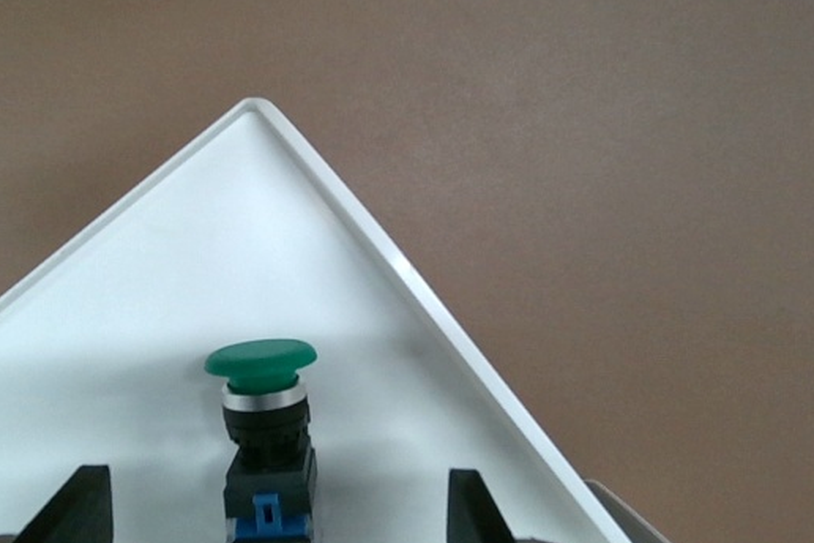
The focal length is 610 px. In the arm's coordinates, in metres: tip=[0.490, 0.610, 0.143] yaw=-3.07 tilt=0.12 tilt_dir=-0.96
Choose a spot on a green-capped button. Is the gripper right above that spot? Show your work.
Green-capped button: at (261, 366)
Where the gripper would land: (303, 434)
Error right in the picture ≈ -0.014 m
Error up in the picture ≈ 0.025 m
Picture right, in the arm's axes = (cos(yaw), sin(yaw)) = (cos(-3.07), sin(-3.07)) = (-0.997, -0.072)
Picture up, in the arm's axes = (-sin(yaw), cos(yaw)) = (0.072, -0.997)
Move = error right × picture right + error up × picture up = -0.014 × (-0.997, -0.072) + 0.025 × (0.072, -0.997) = (0.016, -0.024) m
Target = tip + move = (0.490, 0.610) + (0.016, -0.024) = (0.506, 0.586) m
Length of the move = √(0.016² + (-0.024)²) = 0.029 m
Lined up (within 0.02 m)? 0.029 ≥ 0.02, so no
